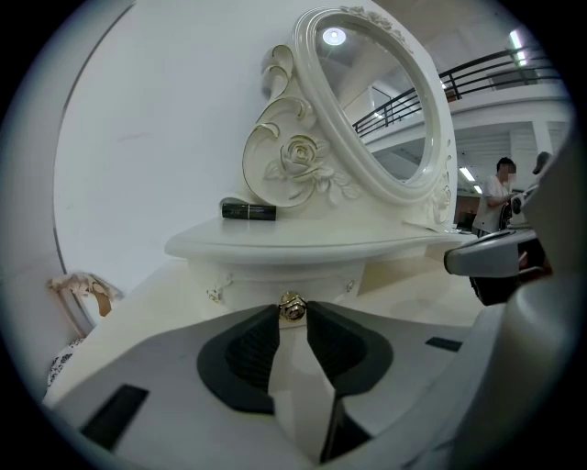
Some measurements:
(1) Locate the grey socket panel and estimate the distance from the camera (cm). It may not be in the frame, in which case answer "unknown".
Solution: unknown
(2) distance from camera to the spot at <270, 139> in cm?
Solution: 17.8 cm
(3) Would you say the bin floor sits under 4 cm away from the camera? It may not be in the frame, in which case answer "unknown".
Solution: unknown
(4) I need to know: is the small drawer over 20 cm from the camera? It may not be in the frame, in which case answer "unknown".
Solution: no
